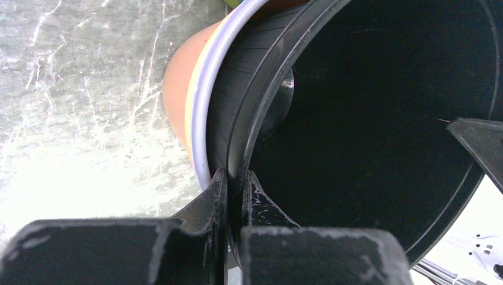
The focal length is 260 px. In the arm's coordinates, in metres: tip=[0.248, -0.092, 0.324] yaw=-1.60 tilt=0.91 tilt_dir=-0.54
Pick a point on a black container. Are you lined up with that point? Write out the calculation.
Black container: at (360, 164)
Going straight down, the gripper lands at: (145, 132)
Offset right in the image ≈ 0.165 m
Offset up in the image ≈ -0.018 m
Image right, in the arm's axes = (cos(yaw), sin(yaw)) = (cos(-1.60), sin(-1.60)) = (-0.029, -1.000)
Image up, in the arm's axes = (-sin(yaw), cos(yaw)) = (1.000, -0.029)
Move = offset right · image right + offset up · image up = 0.165 · (-0.029, -1.000) + (-0.018) · (1.000, -0.029) = (-0.023, -0.164) m
New position = tip + move = (0.248, -0.092) + (-0.023, -0.164) = (0.225, -0.256) m
Distance to move = √((-0.023)² + (-0.164)²) = 0.166 m
Lined up (within 0.02 m)? 0.166 ≥ 0.02, so no
